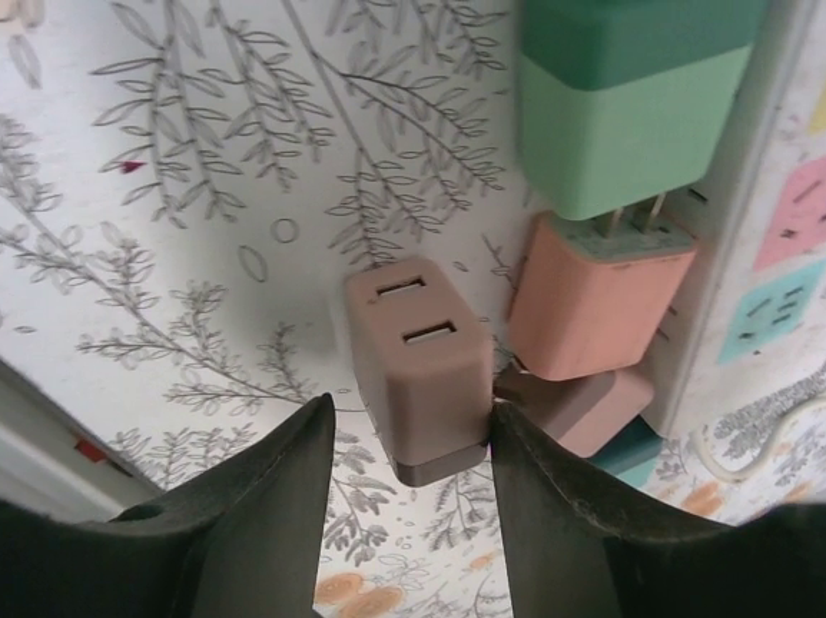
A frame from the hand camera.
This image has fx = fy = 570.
Sideways, where's the white power strip at (776, 285) compared to the fingertips, in mm? Roughly is fine. 110 mm to the right to line up with the white power strip at (776, 285).
Compute the lateral displacement of the teal plug at (630, 82) from the center of the fingertips. Answer in mm. Roughly is fine. Something like 41 mm to the right.
What's the depth of the teal plug at (630, 82) in this frame, in mm? Roughly is fine. It's 104 mm away.
The white power strip at (776, 285): still ahead of the fingertips after they advance 60 mm in the direction they face? Yes or no? no
